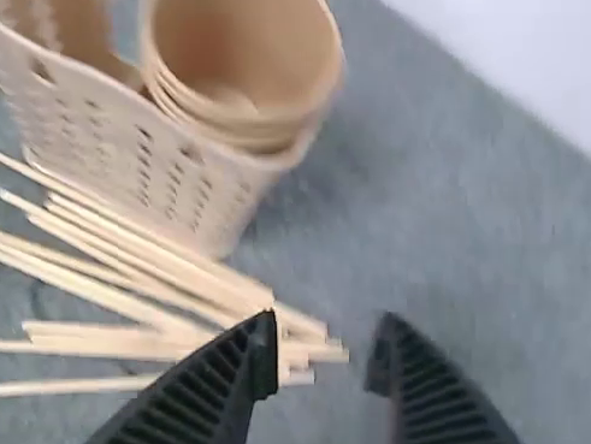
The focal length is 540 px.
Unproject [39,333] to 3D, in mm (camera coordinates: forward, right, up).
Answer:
(318, -147, -64)

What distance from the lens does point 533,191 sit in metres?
0.456

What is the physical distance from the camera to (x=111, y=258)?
0.341m

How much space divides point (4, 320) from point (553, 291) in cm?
38.7

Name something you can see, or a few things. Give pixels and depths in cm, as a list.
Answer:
- basket (106,148): 27.9 cm

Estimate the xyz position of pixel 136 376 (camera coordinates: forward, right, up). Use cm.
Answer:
(32.3, -9.4, -9.1)

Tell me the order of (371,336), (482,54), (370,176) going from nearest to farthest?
(371,336) → (370,176) → (482,54)

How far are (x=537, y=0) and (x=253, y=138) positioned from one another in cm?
30.1

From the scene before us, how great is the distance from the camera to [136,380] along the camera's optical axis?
322mm

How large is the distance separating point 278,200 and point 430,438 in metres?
0.306

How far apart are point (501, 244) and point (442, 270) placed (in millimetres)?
61

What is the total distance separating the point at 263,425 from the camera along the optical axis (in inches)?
13.11

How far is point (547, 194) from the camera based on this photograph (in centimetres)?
45.8

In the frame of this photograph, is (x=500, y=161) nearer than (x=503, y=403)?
No

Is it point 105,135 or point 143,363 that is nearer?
point 105,135

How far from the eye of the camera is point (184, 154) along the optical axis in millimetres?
240

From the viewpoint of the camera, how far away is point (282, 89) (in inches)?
12.87

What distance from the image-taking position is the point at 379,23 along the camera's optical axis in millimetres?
473
